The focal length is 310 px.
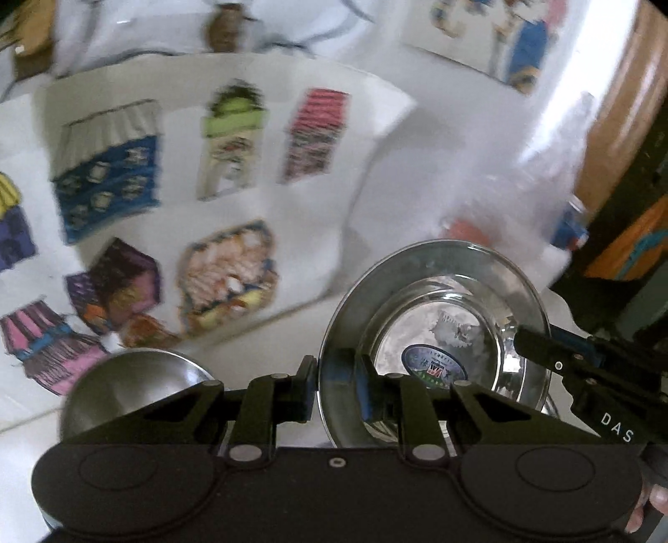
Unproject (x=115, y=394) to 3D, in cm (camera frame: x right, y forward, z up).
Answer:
(-18.9, 20.7, -9.2)

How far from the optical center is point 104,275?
148mm

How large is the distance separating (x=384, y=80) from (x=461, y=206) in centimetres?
23.0

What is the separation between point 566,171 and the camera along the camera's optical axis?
0.248 metres

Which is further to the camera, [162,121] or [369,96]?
[369,96]

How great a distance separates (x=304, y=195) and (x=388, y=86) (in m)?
0.096

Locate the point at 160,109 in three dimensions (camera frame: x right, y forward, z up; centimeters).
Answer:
(-7.9, 10.7, 8.0)

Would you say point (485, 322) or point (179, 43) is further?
point (485, 322)

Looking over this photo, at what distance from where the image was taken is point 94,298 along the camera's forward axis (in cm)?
15.2

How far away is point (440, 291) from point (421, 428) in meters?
0.130

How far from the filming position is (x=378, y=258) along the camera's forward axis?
341 mm

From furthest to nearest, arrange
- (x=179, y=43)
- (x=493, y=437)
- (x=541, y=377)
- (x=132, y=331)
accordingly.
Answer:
(x=132, y=331)
(x=541, y=377)
(x=179, y=43)
(x=493, y=437)

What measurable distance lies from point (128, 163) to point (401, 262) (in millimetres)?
157

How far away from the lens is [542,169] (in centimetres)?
25.5

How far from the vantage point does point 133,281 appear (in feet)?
0.546

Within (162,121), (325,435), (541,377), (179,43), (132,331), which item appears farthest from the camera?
(325,435)

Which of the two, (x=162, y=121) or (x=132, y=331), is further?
(x=132, y=331)

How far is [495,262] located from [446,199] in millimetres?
180

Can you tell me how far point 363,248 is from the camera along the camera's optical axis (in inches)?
12.14

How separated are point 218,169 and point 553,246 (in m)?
0.388

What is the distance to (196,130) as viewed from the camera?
128 mm

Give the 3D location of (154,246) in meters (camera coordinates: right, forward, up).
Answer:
(-0.107, 0.161, 0.024)

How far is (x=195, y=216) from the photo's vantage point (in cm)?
16.6
